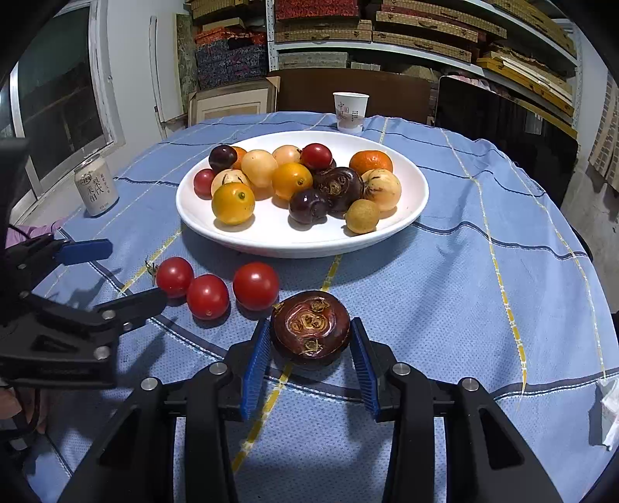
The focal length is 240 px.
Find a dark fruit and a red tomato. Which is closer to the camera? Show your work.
Dark fruit: at (310, 324), depth ≈ 11.2 cm
Red tomato: at (256, 281), depth ≈ 14.3 cm
Comparison: 11.2 < 14.3
Closer to the camera: dark fruit
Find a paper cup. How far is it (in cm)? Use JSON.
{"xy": [351, 105], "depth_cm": 38.9}
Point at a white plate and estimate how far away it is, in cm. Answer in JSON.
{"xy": [267, 235], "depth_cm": 19.6}
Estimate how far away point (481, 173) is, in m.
0.28
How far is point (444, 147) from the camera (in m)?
0.41
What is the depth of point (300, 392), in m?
0.12
